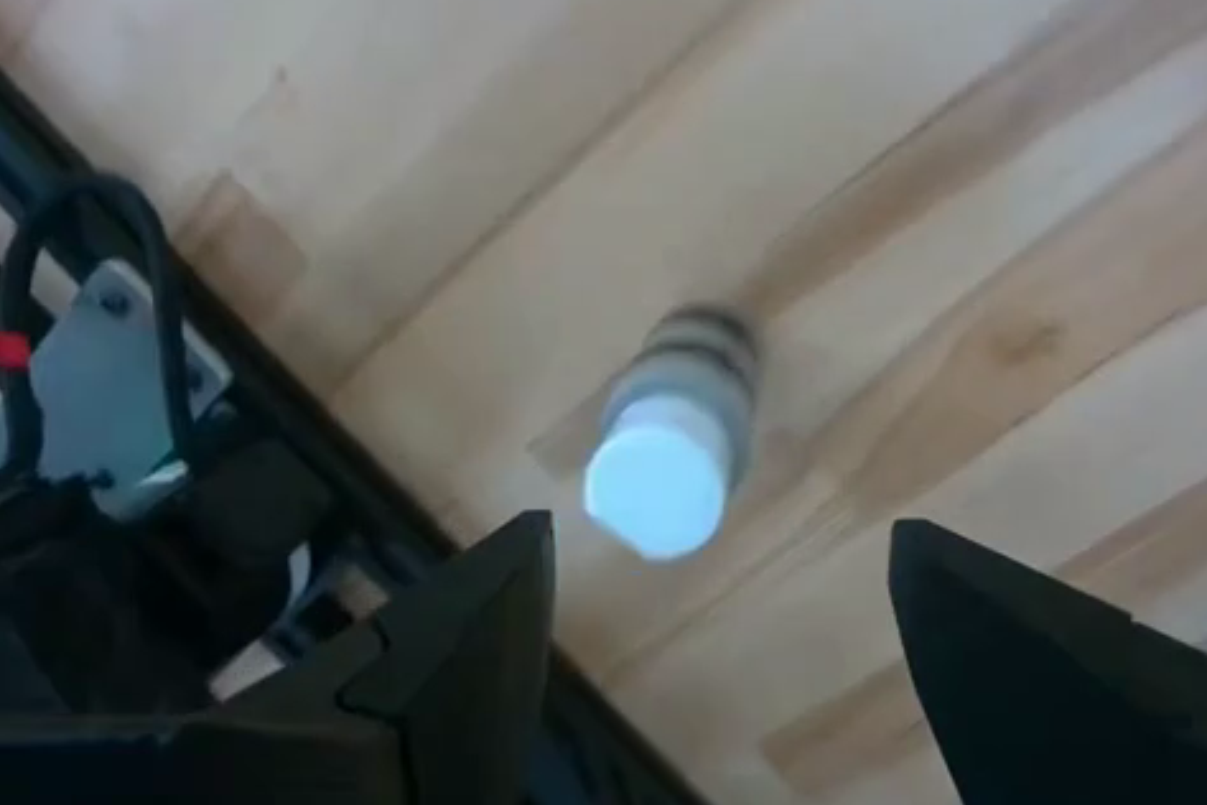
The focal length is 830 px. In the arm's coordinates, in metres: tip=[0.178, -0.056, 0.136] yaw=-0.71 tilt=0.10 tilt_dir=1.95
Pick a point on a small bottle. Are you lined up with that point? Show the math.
Small bottle: at (668, 464)
Spot straight below the gripper: (727, 410)
Offset right in the picture ≈ -0.011 m
Offset up in the picture ≈ -0.006 m
Picture right, in the arm's axes = (cos(yaw), sin(yaw)) = (cos(-0.71), sin(-0.71)) = (0.758, -0.652)
Picture up, in the arm's axes = (-sin(yaw), cos(yaw)) = (0.652, 0.758)
Move = offset right × picture right + offset up × picture up = -0.011 × (0.758, -0.652) + (-0.006) × (0.652, 0.758) = (-0.012, 0.003) m
Target = tip + move = (0.178, -0.056) + (-0.012, 0.003) = (0.166, -0.053) m
Distance to move = √((-0.012)² + 0.003²) = 0.012 m
Lined up (within 0.02 m)? 0.012 < 0.02, so yes
